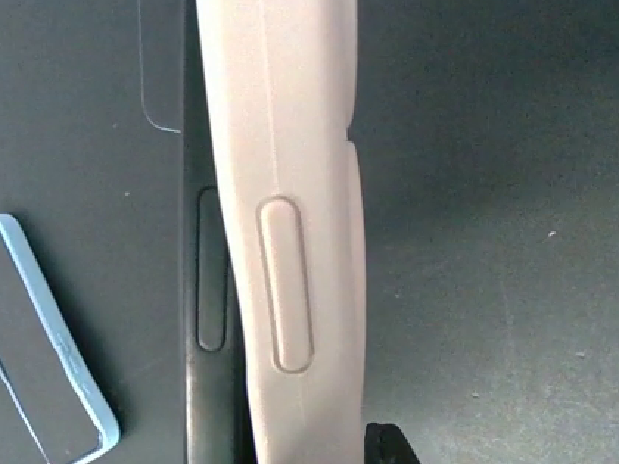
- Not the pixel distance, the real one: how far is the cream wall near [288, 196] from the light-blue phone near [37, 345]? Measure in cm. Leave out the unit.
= 32.7
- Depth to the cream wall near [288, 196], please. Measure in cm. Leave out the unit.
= 5.2
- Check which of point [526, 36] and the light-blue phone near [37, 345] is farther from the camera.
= light-blue phone near [37, 345]
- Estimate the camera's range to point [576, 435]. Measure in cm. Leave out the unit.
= 18.3
